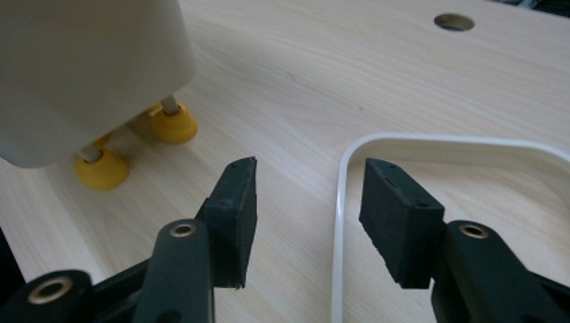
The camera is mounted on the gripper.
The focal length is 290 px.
Relative to the camera, the white tray seen at (350, 175) sits at a depth of 244 mm.
A string stretched from the white tray seen at (350, 175) to the spot at (444, 144) would measure 79 mm.
In this image, the depth of the white bin seen at (81, 74) is roughly 162 mm.
The distance of the white bin seen at (81, 74) from the spot at (292, 273) is about 176 mm.
From where the picture was taken, the spot at (117, 154) is about 278 mm away.
